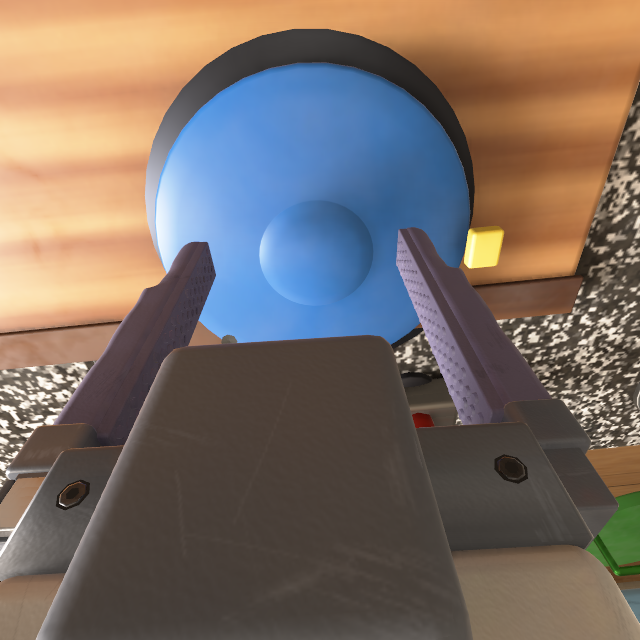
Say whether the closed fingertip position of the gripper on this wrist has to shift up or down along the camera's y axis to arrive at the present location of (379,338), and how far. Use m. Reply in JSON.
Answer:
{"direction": "down", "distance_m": 0.032}

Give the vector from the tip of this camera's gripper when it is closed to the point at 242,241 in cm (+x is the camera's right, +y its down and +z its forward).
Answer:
(-3.3, -1.1, 2.7)

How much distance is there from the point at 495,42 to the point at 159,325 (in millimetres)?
203

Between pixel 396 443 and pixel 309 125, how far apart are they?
0.164 metres

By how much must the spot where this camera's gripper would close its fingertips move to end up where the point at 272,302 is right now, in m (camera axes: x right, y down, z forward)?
(-0.020, 0.020, 0.048)

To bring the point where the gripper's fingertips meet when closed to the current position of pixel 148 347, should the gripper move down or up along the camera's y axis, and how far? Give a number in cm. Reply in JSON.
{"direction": "down", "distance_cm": 3.7}

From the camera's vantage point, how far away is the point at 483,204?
228 millimetres

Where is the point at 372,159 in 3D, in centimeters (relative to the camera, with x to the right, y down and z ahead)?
(2.5, -7.5, 17.6)

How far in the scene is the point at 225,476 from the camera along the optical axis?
0.035 metres

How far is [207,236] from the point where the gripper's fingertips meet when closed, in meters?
0.059

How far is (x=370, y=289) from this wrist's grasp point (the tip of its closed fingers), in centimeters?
6.0

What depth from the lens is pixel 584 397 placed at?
1.169ft

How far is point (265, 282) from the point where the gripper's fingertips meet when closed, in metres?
0.047

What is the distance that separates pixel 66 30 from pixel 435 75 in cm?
17.4

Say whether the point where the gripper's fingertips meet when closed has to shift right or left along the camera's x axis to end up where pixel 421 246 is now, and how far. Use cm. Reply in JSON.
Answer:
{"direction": "right", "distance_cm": 4.6}

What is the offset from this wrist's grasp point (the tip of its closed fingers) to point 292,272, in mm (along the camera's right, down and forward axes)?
(-8, 5, 33)

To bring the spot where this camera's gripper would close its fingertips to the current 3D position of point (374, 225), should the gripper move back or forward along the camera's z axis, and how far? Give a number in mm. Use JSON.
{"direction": "forward", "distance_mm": 25}

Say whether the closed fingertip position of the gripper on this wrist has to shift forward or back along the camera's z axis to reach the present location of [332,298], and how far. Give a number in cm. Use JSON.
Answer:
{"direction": "forward", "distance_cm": 4.5}

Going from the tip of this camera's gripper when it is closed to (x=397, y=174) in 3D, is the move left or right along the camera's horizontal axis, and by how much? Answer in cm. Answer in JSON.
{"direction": "right", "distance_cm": 4.4}

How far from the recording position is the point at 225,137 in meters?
0.170
